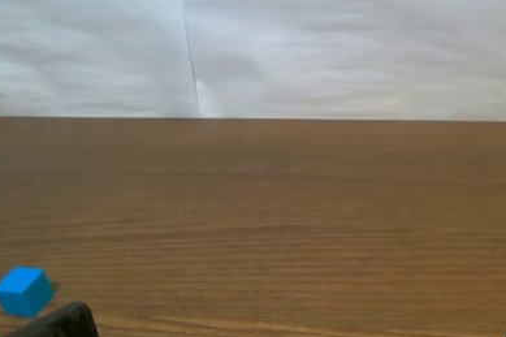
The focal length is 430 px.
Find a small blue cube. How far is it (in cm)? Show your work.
Position in the image: (24, 293)
Edges: (5, 311), (44, 272)
Apparent size = sqrt((44 - 5)^2 + (311 - 272)^2) = 55 px
Real size ≈ 4.1 cm
Distance from the camera = focal length * real size / apparent size = 430 * 4.1 / 55 = 32.1 cm
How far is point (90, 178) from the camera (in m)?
0.507
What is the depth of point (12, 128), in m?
0.645
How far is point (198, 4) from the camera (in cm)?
56.3
